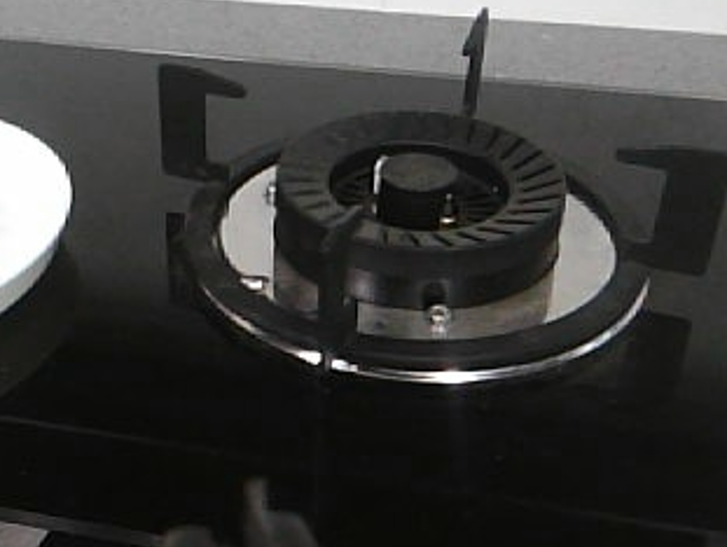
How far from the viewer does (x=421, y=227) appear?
1.426ft

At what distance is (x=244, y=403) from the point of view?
1.240 feet

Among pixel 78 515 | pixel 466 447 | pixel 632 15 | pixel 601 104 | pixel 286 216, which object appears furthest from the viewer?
pixel 632 15

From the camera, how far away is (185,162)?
1.559ft

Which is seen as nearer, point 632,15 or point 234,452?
point 234,452

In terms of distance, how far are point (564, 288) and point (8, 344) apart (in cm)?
20.2

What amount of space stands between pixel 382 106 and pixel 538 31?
145 mm

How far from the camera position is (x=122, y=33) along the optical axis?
2.142 feet

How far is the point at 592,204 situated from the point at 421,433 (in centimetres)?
15.5

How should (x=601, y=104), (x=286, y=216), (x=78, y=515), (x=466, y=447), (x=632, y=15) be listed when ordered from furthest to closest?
(x=632, y=15) → (x=601, y=104) → (x=286, y=216) → (x=466, y=447) → (x=78, y=515)

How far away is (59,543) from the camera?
321 mm

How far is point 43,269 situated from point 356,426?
132 mm

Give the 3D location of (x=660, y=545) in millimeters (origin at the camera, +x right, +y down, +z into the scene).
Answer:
(83, 77, 338)

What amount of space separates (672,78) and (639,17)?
0.074 metres

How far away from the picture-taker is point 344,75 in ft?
2.005

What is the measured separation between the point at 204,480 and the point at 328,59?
342mm

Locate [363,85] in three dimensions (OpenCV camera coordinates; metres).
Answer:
(0.000, -0.097, 0.601)

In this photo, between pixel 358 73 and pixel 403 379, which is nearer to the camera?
pixel 403 379

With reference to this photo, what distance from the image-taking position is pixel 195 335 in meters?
0.407

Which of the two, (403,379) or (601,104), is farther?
(601,104)

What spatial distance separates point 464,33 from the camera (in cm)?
67.3

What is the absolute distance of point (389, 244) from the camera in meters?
0.404

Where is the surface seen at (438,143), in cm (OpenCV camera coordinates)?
(3.0, -5.2, 47.5)
